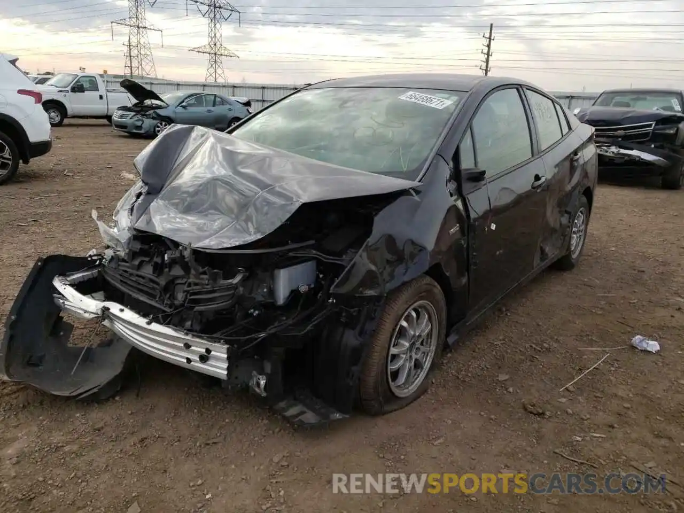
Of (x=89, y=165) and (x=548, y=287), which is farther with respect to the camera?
(x=89, y=165)

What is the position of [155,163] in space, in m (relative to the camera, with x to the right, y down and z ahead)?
(-1.09, -0.54, 3.12)

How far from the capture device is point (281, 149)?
132 inches

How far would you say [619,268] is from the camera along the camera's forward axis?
530 cm

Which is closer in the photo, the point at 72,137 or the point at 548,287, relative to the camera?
the point at 548,287

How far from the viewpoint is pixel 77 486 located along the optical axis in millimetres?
2252

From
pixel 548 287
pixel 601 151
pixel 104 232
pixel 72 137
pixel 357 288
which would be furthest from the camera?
pixel 72 137

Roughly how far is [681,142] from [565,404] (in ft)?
27.8

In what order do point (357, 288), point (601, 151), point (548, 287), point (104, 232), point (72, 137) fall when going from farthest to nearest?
point (72, 137) > point (601, 151) > point (548, 287) > point (104, 232) > point (357, 288)

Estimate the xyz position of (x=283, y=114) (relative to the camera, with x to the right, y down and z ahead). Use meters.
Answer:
(-0.42, -1.02, 3.79)

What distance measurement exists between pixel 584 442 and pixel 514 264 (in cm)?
129

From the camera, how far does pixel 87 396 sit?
277 cm

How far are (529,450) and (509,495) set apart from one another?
13.4 inches

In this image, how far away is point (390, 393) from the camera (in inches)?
107

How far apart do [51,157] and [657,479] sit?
11.2 m

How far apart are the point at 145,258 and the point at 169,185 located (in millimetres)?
476

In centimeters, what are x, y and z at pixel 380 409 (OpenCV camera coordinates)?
(20, 78, 270)

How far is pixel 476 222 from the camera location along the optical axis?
3.02 metres

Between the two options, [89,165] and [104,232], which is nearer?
[104,232]

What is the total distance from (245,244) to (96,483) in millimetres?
1198

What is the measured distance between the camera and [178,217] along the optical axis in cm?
267

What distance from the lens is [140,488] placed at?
2.25 m

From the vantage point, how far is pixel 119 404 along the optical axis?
9.17 ft
